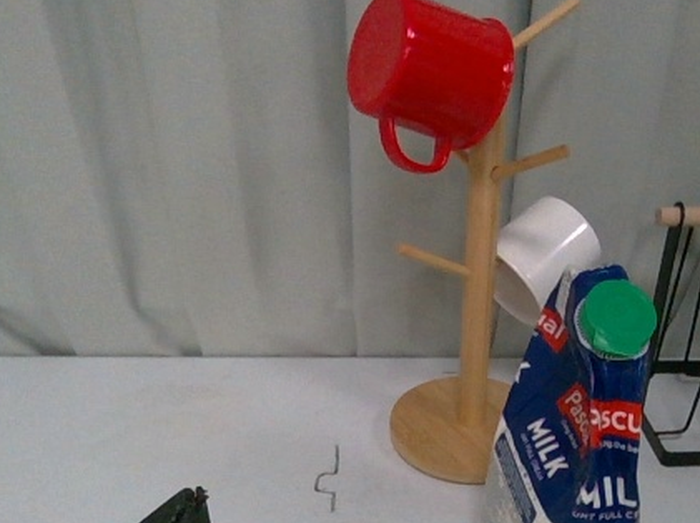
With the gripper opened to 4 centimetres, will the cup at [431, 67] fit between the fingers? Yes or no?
No.
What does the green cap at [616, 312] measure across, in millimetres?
30 millimetres.
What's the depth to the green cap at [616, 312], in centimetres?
26.4 centimetres.
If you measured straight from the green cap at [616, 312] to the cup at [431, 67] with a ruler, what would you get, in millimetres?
158 millimetres.
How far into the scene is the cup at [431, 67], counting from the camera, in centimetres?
32.8 centimetres.
